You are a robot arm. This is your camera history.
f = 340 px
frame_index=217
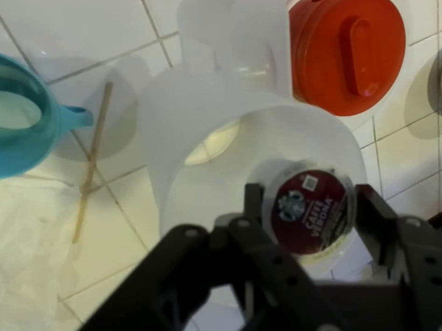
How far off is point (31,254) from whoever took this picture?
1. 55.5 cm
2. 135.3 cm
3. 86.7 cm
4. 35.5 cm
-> 4.
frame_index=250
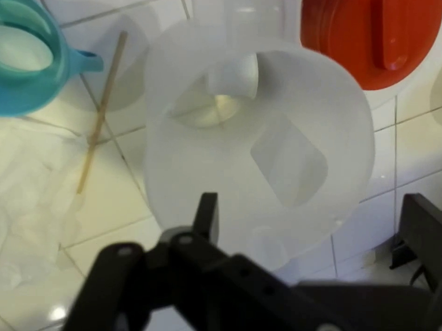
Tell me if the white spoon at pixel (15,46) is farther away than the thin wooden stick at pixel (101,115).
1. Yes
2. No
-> 2.
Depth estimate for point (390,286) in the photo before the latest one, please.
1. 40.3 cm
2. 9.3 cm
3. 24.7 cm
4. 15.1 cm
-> 2.
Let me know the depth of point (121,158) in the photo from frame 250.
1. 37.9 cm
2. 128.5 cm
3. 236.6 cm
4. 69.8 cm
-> 1.
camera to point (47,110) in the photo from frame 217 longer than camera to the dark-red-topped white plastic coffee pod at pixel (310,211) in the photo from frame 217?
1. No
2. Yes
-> 2.
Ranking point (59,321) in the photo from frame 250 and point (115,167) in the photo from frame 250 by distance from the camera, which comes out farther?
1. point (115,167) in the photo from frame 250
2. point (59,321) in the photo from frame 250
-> 2.
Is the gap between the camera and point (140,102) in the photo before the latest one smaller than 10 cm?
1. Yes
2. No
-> 2.
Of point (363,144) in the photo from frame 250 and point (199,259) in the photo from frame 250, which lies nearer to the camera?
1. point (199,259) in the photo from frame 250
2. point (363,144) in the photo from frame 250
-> 1.
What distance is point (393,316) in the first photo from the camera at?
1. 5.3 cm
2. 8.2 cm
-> 2.
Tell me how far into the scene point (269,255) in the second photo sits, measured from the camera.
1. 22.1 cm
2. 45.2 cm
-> 1.
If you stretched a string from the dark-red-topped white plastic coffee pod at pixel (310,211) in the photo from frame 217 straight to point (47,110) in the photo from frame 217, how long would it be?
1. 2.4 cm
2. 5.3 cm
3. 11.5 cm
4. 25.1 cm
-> 4.
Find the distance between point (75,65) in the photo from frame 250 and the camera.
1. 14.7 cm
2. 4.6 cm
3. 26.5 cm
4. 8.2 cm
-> 3.
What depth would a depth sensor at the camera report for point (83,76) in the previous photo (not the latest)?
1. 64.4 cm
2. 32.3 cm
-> 2.
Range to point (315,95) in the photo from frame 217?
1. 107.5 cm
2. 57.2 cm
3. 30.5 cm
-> 3.
